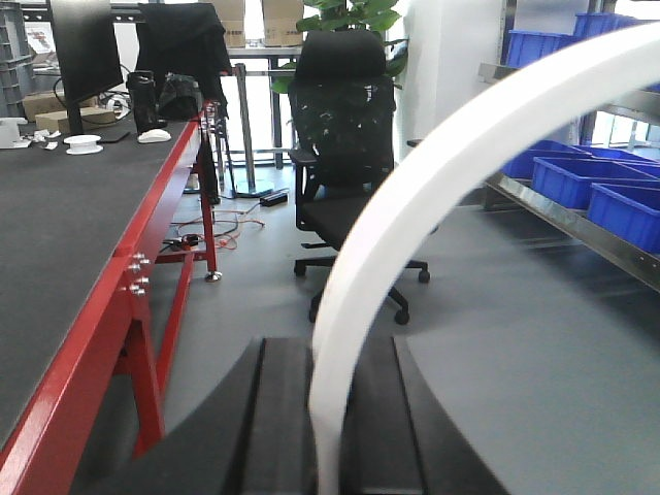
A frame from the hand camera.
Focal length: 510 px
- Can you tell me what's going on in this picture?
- A curved white tube-like object crosses the view close to the camera, in a workspace with a red-framed table, a black office chair, and metal shelves holding blue bins.
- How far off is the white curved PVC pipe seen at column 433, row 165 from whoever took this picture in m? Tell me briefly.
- Around 0.08m.
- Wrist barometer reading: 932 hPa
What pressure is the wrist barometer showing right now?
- The wrist barometer is showing 932 hPa.
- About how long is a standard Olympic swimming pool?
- 50 metres
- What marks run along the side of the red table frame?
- A row of small, evenly spaced light dots runs along the side of the red frame.
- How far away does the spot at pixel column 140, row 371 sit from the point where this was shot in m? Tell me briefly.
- Roughly 0.98m.
